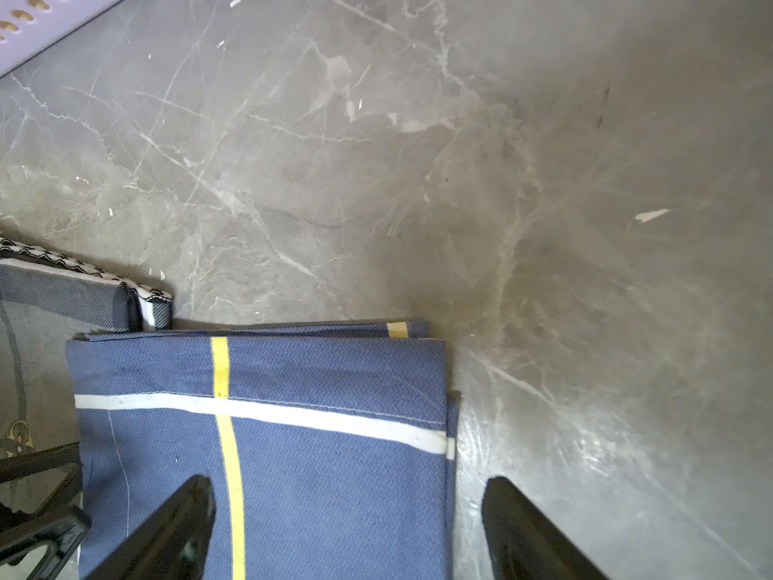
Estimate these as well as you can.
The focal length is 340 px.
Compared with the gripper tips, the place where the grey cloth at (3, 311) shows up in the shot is higher.
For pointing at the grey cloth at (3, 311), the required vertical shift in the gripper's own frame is down.
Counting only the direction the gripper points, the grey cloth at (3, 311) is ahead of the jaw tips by 14.0 cm.
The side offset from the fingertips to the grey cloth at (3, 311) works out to 23.3 cm left.
